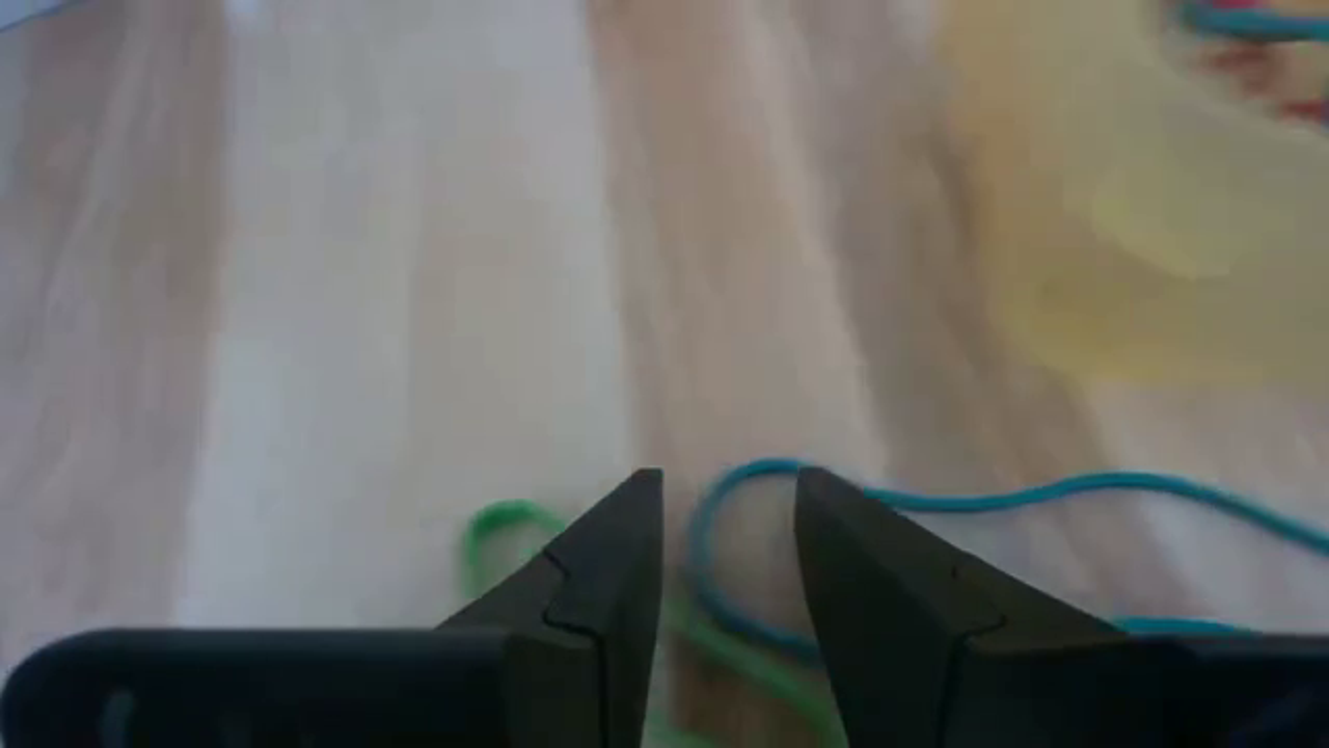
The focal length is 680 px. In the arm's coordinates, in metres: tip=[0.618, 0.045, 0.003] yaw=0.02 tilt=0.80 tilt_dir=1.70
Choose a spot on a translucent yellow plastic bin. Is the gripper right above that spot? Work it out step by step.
Translucent yellow plastic bin: pixel (1151, 200)
Going straight down, the gripper lands at: (732, 505)
Offset right in the picture ≈ 0.082 m
Offset up in the picture ≈ 0.056 m
Picture right, in the arm's axes = (cos(yaw), sin(yaw)) = (cos(0.02), sin(0.02)) = (1.000, 0.020)
Picture up, in the arm's axes = (-sin(yaw), cos(yaw)) = (-0.020, 1.000)
Move = offset right · picture right + offset up · picture up = 0.082 · (1.000, 0.020) + 0.056 · (-0.020, 1.000) = (0.081, 0.058) m
Target = tip + move = (0.618, 0.045) + (0.081, 0.058) = (0.699, 0.103) m
Length of the move = √(0.081² + 0.058²) = 0.100 m
Lined up (within 0.02 m)? 0.100 ≥ 0.02, so no
